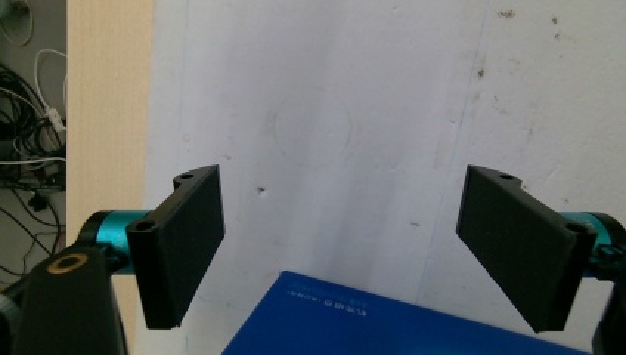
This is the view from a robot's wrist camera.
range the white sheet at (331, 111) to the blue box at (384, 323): 5 inches
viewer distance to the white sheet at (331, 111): 8 inches
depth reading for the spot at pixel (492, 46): 7 inches
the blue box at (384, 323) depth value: 7 inches
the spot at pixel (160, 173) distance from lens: 9 inches
